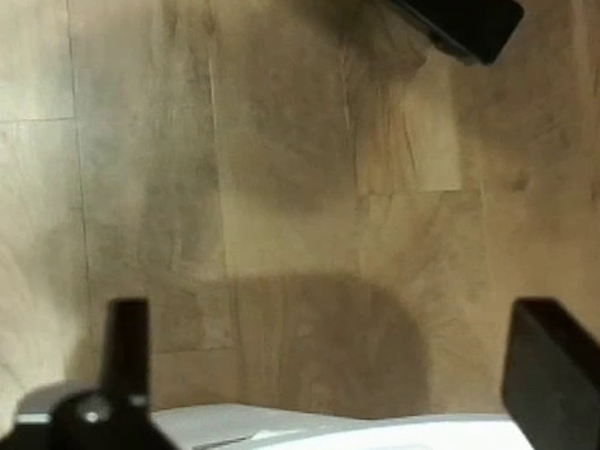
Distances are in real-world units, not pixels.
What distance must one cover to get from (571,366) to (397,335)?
0.918m

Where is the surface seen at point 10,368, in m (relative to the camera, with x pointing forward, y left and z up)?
(0.943, 0.304, -0.151)

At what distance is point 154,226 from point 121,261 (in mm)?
53

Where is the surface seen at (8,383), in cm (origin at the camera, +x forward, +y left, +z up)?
(94.0, 30.6, -16.7)

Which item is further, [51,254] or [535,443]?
[51,254]

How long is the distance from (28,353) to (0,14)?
0.367 meters

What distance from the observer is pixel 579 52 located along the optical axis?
45.70 inches

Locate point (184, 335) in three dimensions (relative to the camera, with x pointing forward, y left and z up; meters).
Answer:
(0.996, 0.125, -0.120)

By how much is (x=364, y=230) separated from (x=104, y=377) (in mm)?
939

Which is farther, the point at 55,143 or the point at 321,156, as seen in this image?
the point at 321,156

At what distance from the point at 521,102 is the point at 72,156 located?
52.3cm

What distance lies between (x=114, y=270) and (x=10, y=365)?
149mm

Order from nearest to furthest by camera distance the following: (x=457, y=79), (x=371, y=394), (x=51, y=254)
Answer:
(x=51, y=254), (x=371, y=394), (x=457, y=79)

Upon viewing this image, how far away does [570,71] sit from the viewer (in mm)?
1155

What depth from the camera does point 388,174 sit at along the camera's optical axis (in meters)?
1.080

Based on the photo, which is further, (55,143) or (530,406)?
(55,143)

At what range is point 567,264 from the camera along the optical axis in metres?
1.125

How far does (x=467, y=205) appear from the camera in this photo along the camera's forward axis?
1.101 m

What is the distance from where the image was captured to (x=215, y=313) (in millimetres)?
1008

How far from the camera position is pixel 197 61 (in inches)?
40.76

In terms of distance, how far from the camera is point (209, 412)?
84.4cm

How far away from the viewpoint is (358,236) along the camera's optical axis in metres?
1.062

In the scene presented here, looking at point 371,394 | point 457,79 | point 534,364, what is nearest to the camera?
point 534,364
